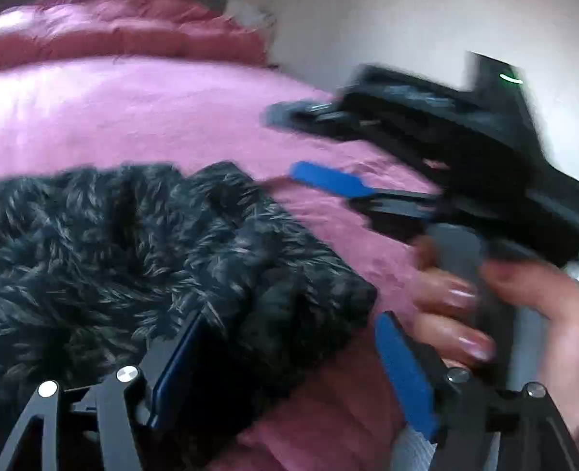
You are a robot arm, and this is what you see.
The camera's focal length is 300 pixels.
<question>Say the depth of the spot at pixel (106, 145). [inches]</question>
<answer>11.7</answer>
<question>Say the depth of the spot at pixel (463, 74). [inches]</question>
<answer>56.8</answer>
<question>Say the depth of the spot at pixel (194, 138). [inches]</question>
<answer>14.9</answer>
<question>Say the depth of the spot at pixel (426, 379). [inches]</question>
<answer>2.7</answer>
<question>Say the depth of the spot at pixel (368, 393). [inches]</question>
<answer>6.3</answer>
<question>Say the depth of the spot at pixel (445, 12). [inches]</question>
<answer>53.6</answer>
